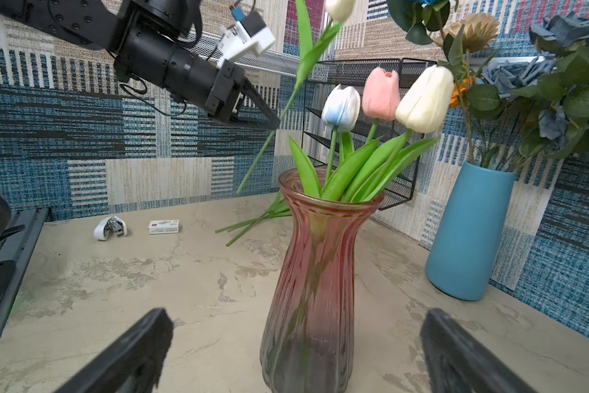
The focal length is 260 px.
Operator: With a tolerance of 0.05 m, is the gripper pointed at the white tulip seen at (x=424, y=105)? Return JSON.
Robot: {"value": false}
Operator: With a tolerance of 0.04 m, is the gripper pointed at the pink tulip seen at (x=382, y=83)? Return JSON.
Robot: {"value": false}
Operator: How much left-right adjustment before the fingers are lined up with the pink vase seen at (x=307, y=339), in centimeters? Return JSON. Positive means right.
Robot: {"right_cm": 1.2}
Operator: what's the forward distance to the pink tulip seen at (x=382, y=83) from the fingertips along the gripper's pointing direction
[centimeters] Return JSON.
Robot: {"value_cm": 19.0}
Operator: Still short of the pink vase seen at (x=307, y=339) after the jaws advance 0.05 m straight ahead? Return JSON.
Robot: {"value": true}
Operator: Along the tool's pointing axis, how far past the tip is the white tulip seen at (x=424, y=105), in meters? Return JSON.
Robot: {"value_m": 0.131}
